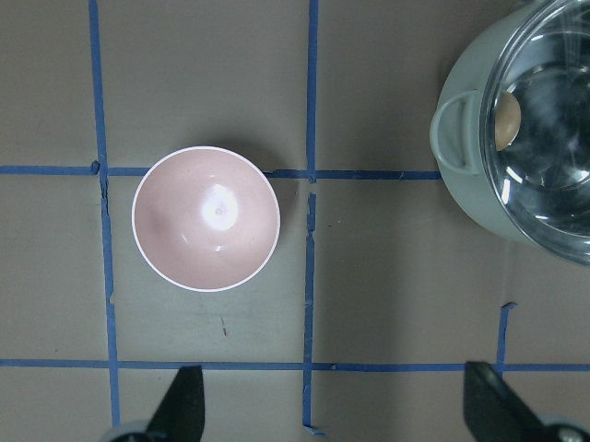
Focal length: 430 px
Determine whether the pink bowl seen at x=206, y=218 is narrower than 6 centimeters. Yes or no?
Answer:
No
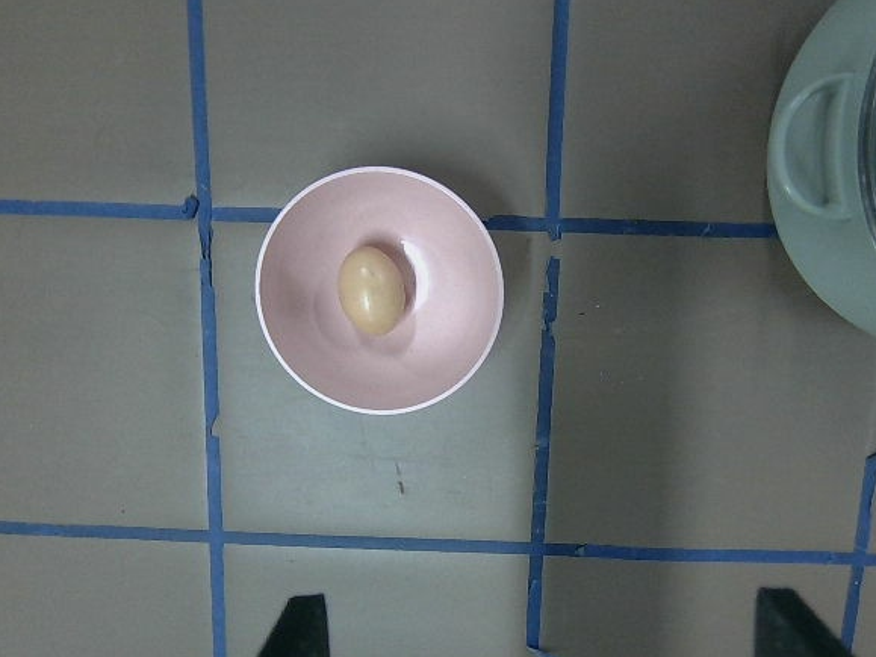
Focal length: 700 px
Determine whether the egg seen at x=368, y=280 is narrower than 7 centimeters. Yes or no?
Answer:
Yes
